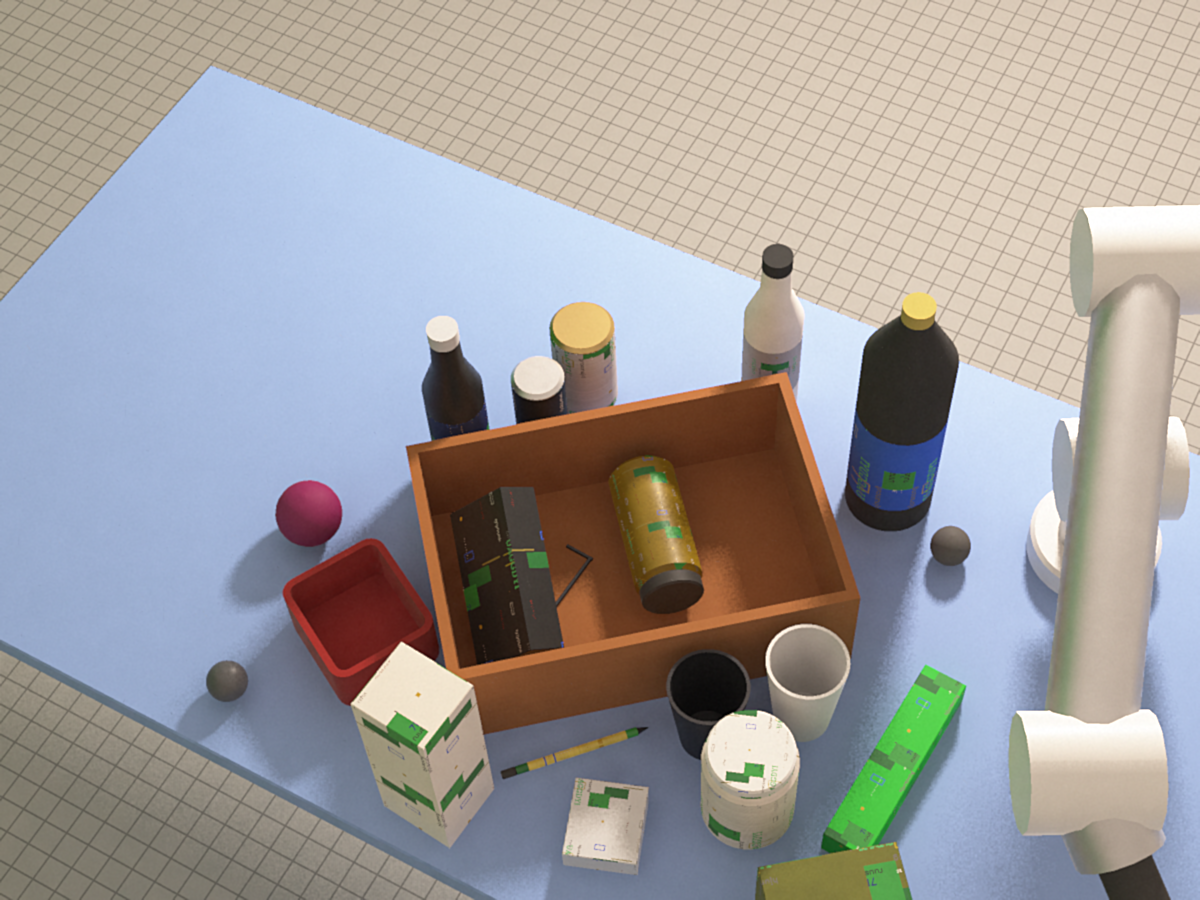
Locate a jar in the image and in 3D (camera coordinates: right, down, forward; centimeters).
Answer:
(656, 534), at (5.4, 8.1, 183.3)

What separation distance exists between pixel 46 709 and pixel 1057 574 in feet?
4.876

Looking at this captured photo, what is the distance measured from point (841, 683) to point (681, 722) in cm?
14.7

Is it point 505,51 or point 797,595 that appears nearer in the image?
point 797,595

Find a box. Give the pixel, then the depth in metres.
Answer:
(424,743), 1.563 metres

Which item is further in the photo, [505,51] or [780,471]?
[505,51]

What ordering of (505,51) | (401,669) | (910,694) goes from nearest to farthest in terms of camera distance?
(401,669)
(910,694)
(505,51)

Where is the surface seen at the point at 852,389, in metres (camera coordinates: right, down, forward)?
(0.266, -0.064, 2.004)

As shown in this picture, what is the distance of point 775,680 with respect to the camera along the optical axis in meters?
1.695

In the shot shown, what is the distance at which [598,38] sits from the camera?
3.345 meters

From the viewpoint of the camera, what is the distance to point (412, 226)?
2.151 meters

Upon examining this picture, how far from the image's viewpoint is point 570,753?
69.95 inches

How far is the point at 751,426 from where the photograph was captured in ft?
6.297

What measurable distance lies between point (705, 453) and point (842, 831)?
43.1cm

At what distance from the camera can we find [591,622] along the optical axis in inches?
73.16

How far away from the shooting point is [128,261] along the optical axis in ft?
7.013

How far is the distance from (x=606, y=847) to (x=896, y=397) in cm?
48.1

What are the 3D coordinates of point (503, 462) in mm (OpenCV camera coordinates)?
(-95, 12, 1880)

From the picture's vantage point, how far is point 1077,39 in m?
3.300
